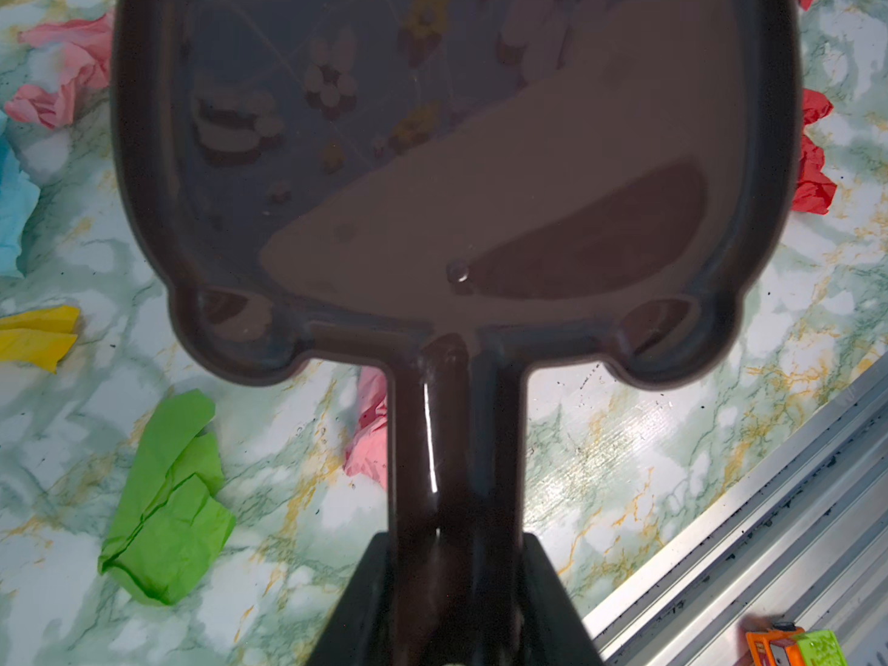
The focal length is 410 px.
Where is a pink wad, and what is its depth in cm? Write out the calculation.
Pixel: (85, 36)
Opposite edges: (49, 128), (72, 20)
Size in pixels = √((72 - 49)² + (128 - 20)²) = 110 px
Actual size ≈ 6.5 cm
Distance from the camera = focal length · actual size / size in pixels = 410 · 6.5 / 110 = 24.2 cm
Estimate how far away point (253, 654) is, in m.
0.234
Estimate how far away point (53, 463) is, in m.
0.231
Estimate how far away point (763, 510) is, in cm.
29.9
